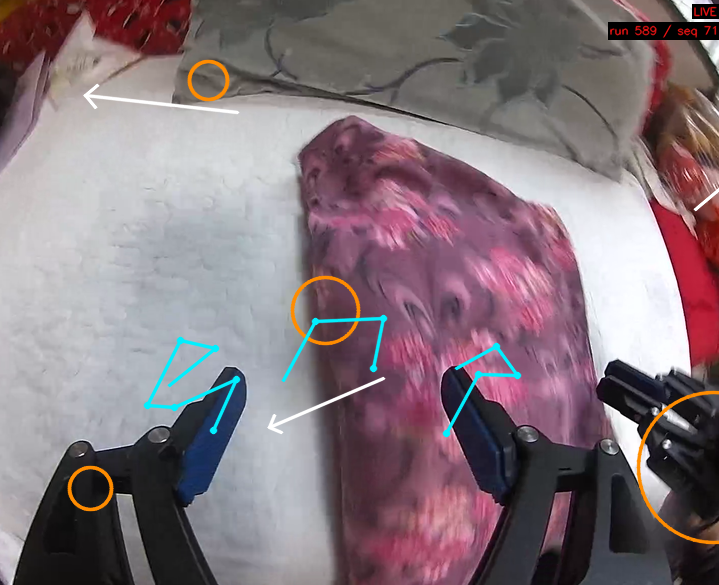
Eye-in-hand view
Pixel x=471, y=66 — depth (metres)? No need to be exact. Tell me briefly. About 0.23 meters from the camera.
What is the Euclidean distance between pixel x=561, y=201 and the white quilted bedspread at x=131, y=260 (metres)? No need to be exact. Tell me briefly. roughly 0.43 meters
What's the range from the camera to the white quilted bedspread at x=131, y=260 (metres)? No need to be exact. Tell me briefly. Depth: 0.18 meters.
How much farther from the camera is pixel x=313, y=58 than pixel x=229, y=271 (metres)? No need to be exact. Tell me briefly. 0.03 meters farther.
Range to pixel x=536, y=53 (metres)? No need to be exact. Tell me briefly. 0.21 meters or so.
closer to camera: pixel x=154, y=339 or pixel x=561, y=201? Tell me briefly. Pixel x=154, y=339, I think.
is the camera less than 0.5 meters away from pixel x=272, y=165 Yes
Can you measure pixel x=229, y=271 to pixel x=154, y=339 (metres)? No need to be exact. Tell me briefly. ~0.07 meters
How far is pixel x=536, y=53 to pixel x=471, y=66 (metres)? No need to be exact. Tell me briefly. roughly 0.09 meters
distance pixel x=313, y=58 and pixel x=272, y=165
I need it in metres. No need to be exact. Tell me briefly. Around 0.11 meters.
